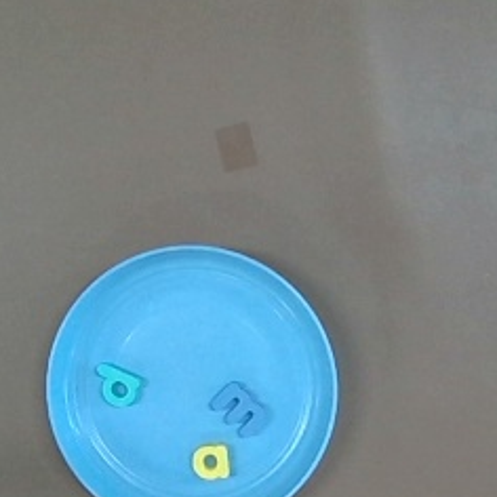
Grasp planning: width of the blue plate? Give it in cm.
~19.7 cm
